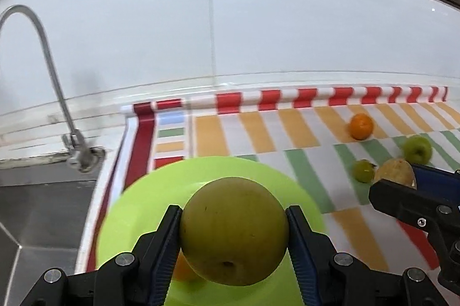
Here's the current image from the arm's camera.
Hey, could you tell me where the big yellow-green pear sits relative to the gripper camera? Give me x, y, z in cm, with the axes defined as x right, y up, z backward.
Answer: (0.0, -3.3, -9.4)
